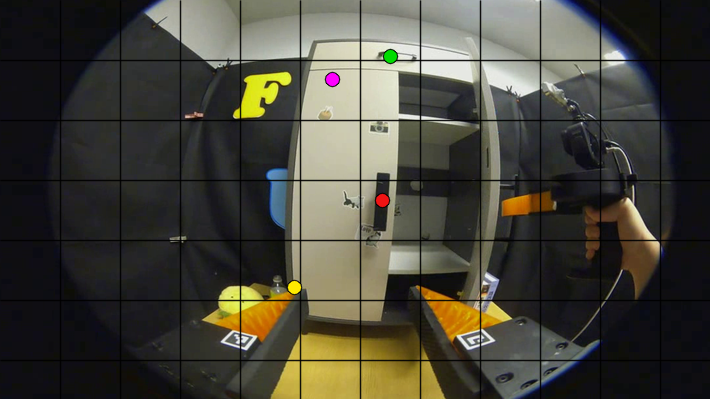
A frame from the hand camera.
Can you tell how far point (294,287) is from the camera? 0.521 m
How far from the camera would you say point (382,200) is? 0.455 m
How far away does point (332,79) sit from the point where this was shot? 0.488 m
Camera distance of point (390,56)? 0.477 m
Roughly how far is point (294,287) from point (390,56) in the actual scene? 0.810 m
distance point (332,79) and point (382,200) 0.400 m
